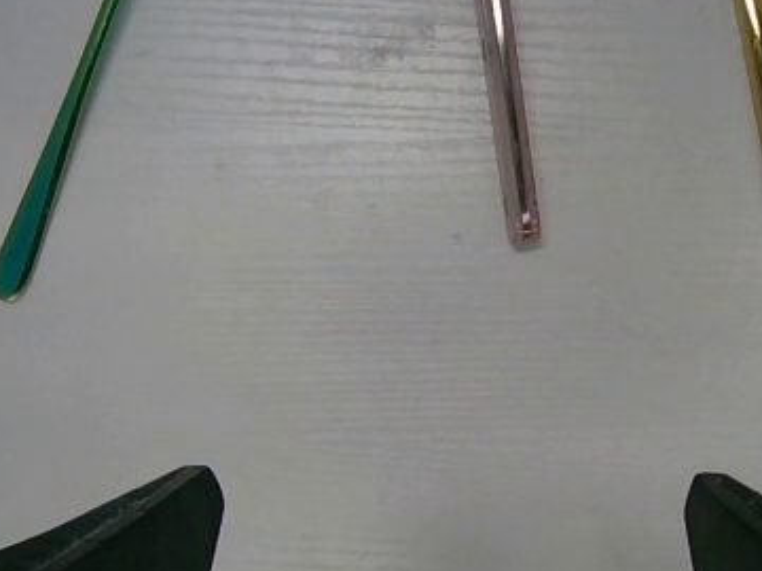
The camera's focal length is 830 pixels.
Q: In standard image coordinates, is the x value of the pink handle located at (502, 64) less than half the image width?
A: no
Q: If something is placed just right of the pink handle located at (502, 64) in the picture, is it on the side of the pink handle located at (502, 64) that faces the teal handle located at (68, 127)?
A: no
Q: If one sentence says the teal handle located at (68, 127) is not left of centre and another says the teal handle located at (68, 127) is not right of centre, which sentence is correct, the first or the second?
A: the second
